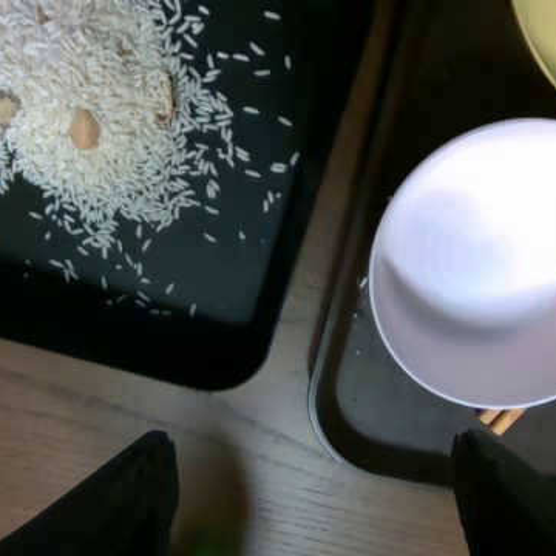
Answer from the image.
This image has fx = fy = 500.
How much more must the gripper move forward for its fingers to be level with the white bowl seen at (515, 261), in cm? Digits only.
15.3
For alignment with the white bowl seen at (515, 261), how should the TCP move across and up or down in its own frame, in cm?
right: 10.0 / down: 2.8
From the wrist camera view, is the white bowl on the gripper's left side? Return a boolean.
false
